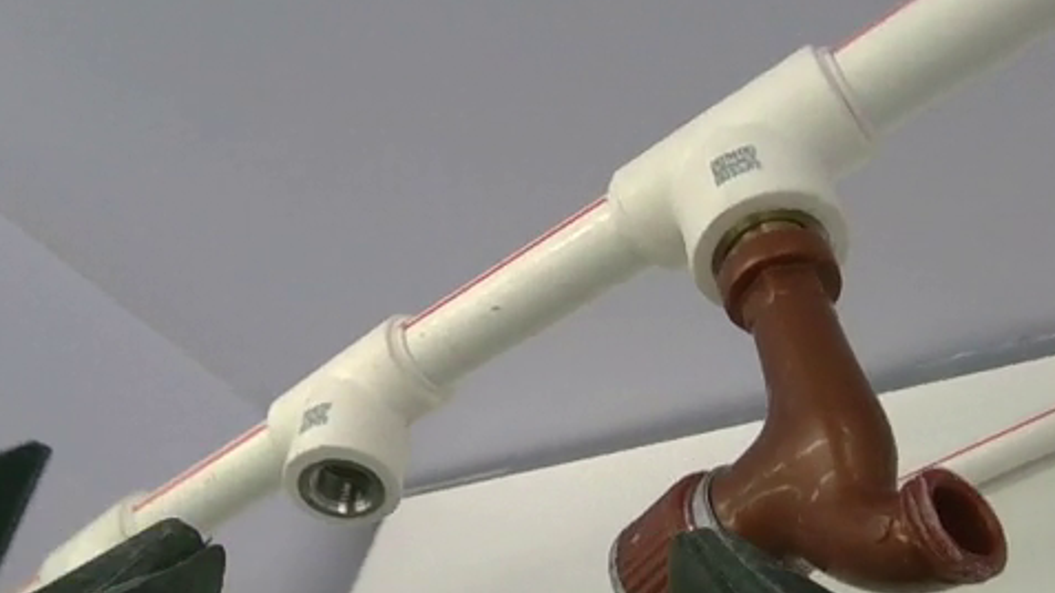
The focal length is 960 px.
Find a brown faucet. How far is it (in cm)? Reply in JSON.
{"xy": [812, 501], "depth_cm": 18.0}
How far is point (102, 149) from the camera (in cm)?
77.3
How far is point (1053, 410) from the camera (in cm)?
55.6
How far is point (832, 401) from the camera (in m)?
0.187
